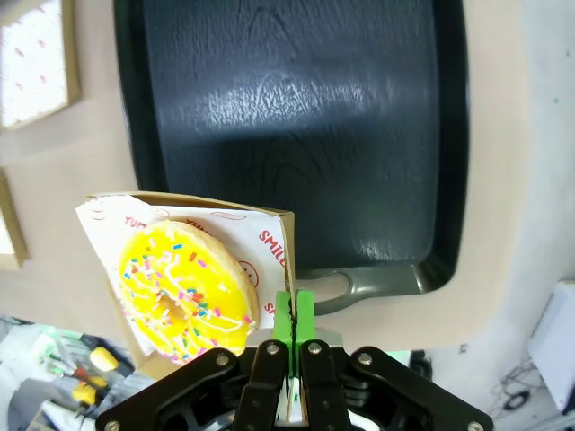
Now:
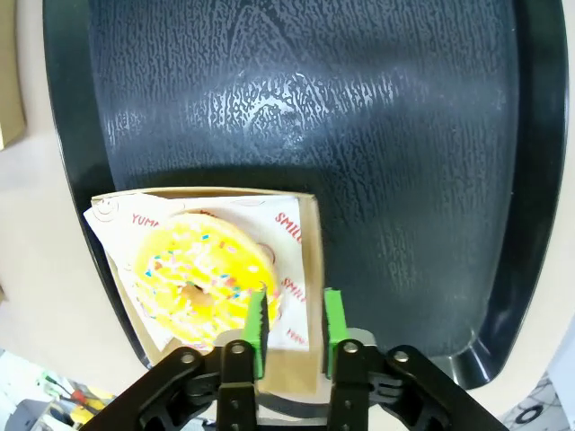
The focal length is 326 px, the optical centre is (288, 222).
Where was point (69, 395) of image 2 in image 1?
[72, 372]
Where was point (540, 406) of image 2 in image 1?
[527, 391]
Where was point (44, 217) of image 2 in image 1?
[88, 166]
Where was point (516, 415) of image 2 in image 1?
[502, 400]
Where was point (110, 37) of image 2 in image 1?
[163, 27]
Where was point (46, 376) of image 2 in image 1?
[50, 354]
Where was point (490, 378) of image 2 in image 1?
[447, 279]
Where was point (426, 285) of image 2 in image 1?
[385, 199]
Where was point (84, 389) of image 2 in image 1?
[87, 366]
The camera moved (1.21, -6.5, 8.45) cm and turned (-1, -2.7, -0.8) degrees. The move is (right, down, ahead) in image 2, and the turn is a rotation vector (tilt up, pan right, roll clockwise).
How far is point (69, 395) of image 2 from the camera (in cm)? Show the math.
In image 1: (72, 372)
Lens distortion: too large to triangulate
Estimated depth: about 61.3 cm
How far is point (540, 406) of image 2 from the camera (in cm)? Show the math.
In image 1: (527, 391)
Lens distortion: too large to triangulate
Estimated depth: about 142.5 cm
